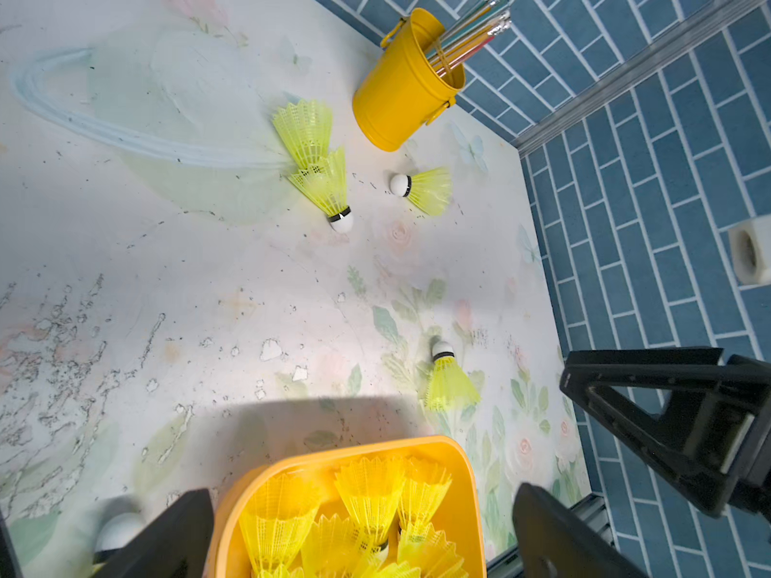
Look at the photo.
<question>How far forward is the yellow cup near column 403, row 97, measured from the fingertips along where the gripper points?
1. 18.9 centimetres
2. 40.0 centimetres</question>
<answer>2</answer>
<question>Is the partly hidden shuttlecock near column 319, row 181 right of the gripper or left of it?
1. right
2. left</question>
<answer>2</answer>
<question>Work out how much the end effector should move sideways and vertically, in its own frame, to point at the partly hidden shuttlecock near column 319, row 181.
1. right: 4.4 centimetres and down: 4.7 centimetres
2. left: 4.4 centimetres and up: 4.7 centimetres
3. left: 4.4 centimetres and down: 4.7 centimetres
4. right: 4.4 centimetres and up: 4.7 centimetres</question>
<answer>2</answer>
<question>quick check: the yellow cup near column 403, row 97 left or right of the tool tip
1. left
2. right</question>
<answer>2</answer>
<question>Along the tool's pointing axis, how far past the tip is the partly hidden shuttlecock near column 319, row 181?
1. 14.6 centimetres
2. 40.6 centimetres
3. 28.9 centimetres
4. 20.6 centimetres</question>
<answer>3</answer>
